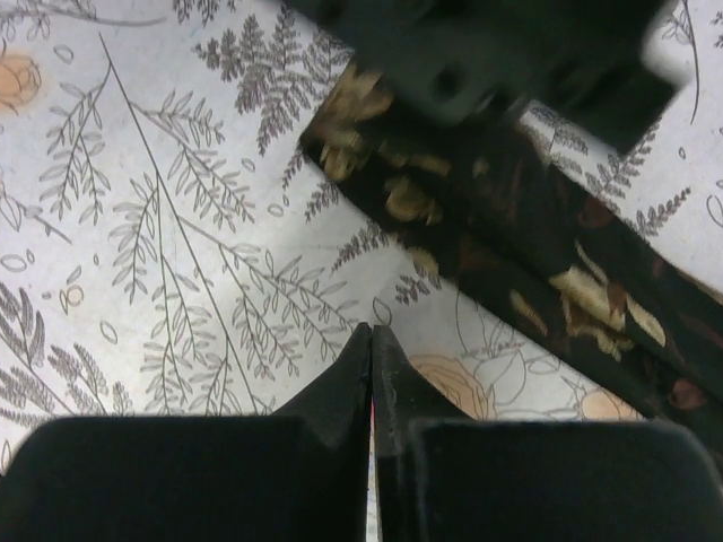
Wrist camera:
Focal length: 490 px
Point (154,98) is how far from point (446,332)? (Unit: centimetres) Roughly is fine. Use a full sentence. The distance of point (446,332) from point (154,98) is about 12 centimetres.
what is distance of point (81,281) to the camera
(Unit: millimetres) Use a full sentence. Along the camera's viewing axis, point (81,281) is 162 millimetres out.
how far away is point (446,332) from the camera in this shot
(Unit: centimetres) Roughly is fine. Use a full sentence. From the viewpoint of this photo, point (446,332) is 15 centimetres away.
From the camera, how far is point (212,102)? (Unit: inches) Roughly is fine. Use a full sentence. The distance from the camera to point (212,102) is 6 inches.
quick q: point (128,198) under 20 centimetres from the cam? Yes
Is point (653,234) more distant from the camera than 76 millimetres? Yes
